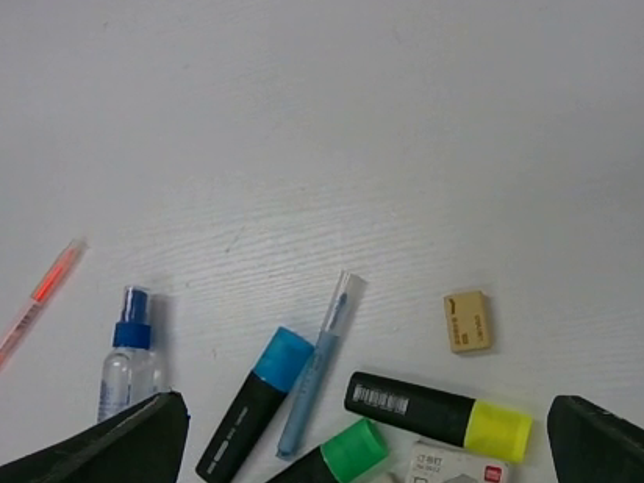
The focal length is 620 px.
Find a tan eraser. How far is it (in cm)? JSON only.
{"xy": [468, 324], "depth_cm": 34.3}
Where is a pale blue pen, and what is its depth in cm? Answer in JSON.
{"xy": [349, 288], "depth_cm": 37.5}
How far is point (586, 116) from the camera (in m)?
0.353
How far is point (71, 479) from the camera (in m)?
0.094
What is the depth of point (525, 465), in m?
0.335
